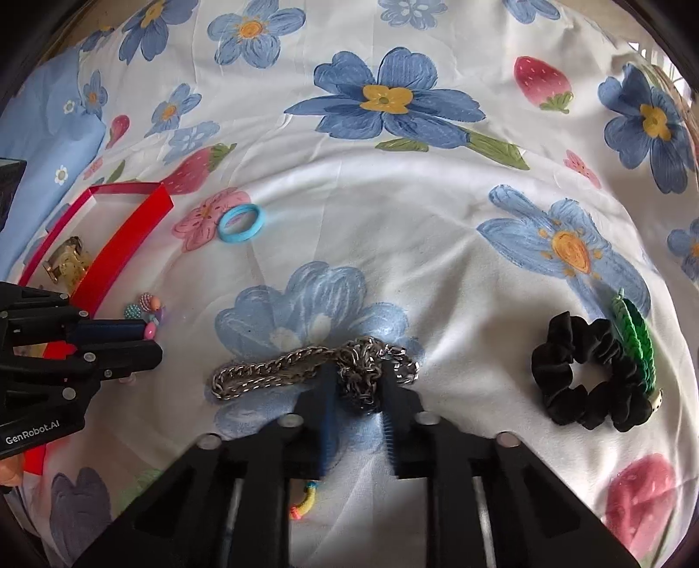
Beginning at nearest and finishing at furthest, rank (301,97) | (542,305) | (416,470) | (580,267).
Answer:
(416,470), (542,305), (580,267), (301,97)

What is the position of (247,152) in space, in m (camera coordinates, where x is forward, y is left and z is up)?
(0.255, 0.121, 0.167)

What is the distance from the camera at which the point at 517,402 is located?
10.3 centimetres

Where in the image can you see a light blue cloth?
(48, 131)

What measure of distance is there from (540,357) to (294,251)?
15.2cm

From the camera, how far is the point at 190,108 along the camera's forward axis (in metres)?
0.344

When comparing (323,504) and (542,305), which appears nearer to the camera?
(323,504)

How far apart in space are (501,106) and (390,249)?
1.209 feet

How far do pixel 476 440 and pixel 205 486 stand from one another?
0.077 metres

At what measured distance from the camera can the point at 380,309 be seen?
139mm

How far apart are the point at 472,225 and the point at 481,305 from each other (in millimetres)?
68

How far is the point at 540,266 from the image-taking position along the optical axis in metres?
0.145

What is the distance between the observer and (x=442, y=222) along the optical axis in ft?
0.546

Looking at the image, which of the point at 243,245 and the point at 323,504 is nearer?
the point at 323,504

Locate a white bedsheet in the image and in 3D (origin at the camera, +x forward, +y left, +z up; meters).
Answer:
(393, 209), at (0.177, -0.027, 0.062)

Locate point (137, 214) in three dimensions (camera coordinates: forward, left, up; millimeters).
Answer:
(159, 178, 69)

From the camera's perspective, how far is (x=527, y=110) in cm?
28.6

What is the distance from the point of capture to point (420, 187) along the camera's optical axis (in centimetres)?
19.9

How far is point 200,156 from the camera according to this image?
0.910 feet
